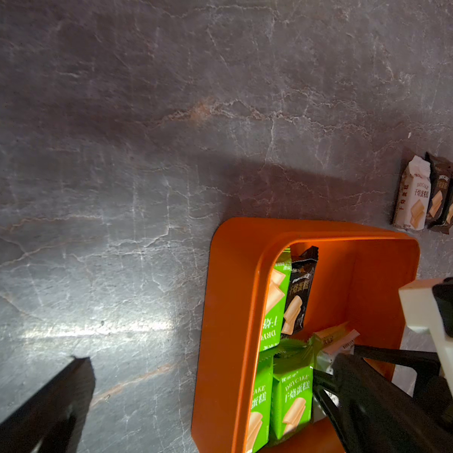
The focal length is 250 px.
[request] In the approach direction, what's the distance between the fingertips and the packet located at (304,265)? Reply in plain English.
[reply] Along the gripper's pointing direction, the packet located at (304,265) lies ahead of the fingertips by 11.0 cm.
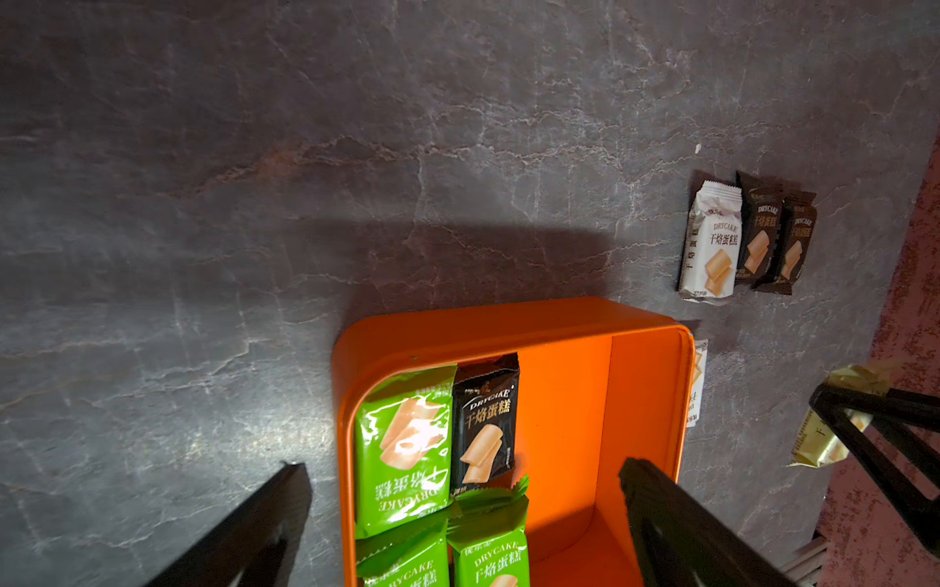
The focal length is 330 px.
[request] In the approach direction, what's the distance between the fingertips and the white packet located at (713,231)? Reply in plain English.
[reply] Along the gripper's pointing direction, the white packet located at (713,231) lies ahead of the fingertips by 17.4 cm.
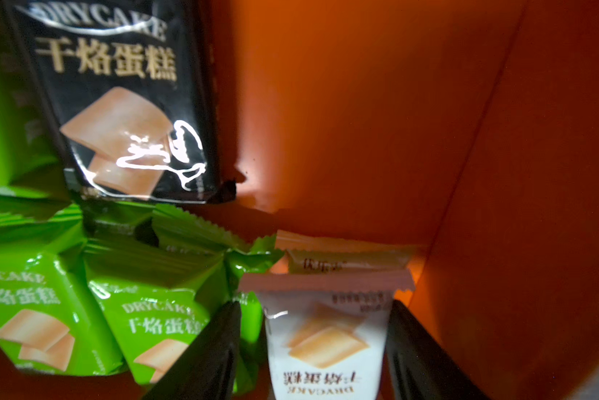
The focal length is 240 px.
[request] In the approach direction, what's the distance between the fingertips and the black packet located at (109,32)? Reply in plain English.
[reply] Along the gripper's pointing direction, the black packet located at (109,32) lies ahead of the fingertips by 0.6 cm.
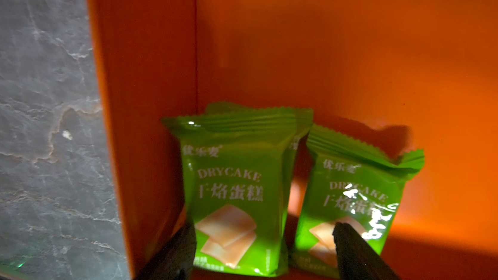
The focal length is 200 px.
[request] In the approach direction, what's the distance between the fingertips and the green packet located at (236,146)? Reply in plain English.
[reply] Along the gripper's pointing direction, the green packet located at (236,146) lies ahead of the fingertips by 0.7 cm.
